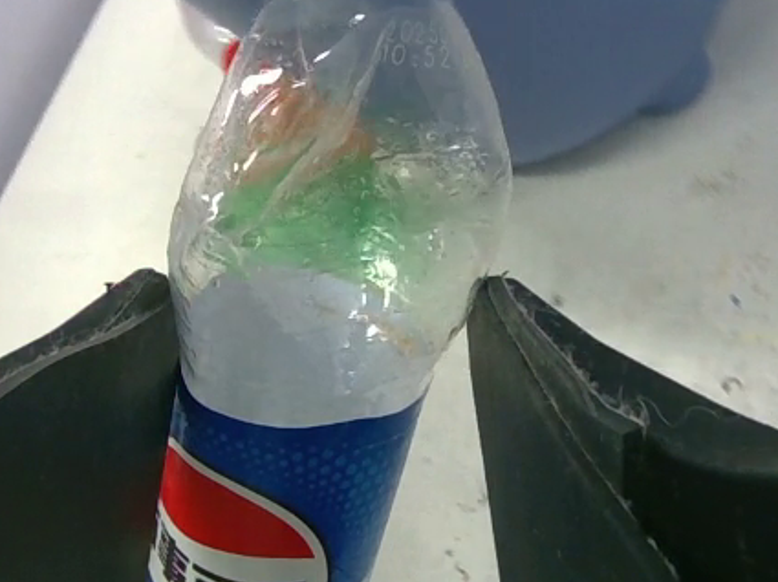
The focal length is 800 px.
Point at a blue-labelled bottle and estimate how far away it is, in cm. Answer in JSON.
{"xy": [343, 202], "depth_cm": 12.1}
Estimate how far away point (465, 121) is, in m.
0.128
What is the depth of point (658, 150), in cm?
34.1
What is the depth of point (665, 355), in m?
0.300
